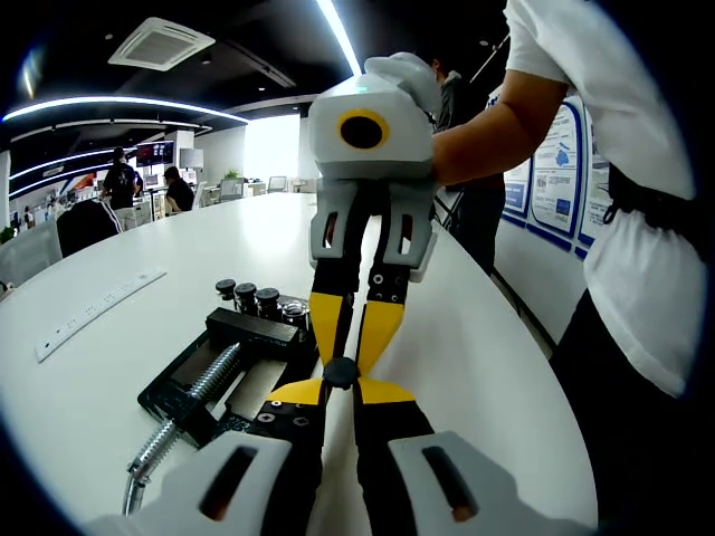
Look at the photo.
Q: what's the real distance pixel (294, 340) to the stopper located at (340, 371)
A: Around 5.7 centimetres, point to point.
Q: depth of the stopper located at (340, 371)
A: Approximately 11.7 centimetres.
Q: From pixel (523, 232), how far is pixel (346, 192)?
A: Best guess: 247.7 centimetres.
